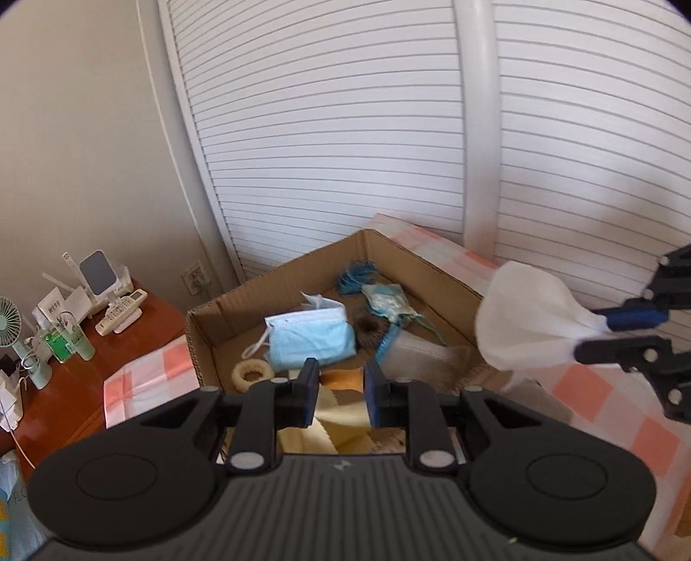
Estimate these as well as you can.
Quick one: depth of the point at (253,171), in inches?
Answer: Estimated at 28.7 inches.
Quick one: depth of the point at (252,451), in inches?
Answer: Estimated at 2.5 inches.
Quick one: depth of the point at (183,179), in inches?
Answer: Estimated at 32.5 inches.
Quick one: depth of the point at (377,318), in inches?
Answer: Estimated at 13.4 inches.
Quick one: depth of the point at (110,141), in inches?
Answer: Estimated at 24.1 inches.
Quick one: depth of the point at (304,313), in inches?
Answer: Estimated at 12.3 inches.
